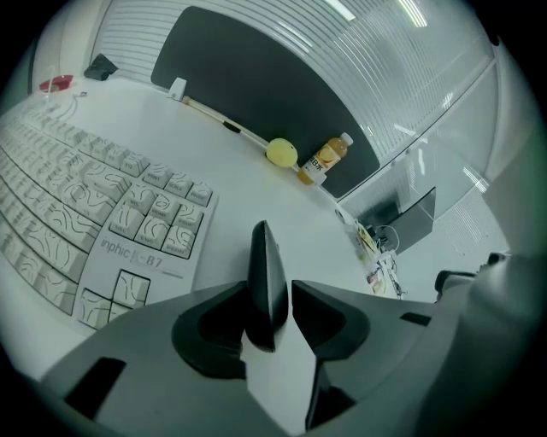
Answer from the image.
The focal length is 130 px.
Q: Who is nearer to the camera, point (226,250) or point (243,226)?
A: point (226,250)
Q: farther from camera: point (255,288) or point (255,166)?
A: point (255,166)
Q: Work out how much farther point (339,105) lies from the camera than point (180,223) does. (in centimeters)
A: 18.3 centimetres
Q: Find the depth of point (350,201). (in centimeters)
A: 58.2 centimetres
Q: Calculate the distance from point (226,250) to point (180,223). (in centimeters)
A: 5.5 centimetres
